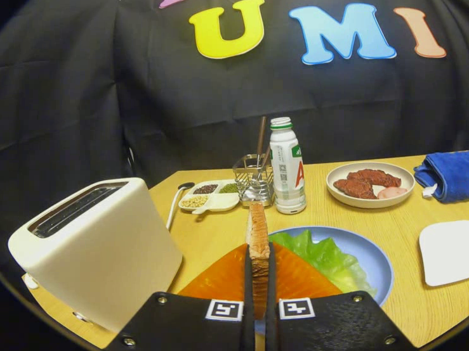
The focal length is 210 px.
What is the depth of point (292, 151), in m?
0.357
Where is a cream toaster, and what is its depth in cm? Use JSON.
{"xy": [99, 248], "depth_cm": 13.2}
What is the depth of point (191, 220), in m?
0.419
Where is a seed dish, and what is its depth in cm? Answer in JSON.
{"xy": [209, 196], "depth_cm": 49.3}
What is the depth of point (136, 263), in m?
0.174
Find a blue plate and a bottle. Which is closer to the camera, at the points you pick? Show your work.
Blue plate: at (376, 260), depth ≈ 20.1 cm
Bottle: at (286, 167), depth ≈ 36.5 cm
Compare the depths: 20.1 < 36.5
Answer: blue plate
